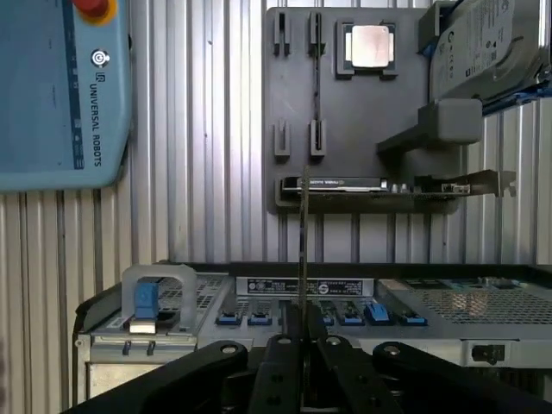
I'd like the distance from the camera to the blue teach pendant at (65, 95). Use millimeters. 327 millimeters.
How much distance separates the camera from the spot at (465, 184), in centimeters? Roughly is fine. 29 centimeters.
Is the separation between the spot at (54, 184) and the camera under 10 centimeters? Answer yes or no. No.
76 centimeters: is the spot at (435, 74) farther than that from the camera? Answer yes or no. No.
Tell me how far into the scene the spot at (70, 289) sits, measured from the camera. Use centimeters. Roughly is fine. 36 centimeters.
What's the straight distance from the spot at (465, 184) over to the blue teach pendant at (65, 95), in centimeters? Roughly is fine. 38 centimeters.
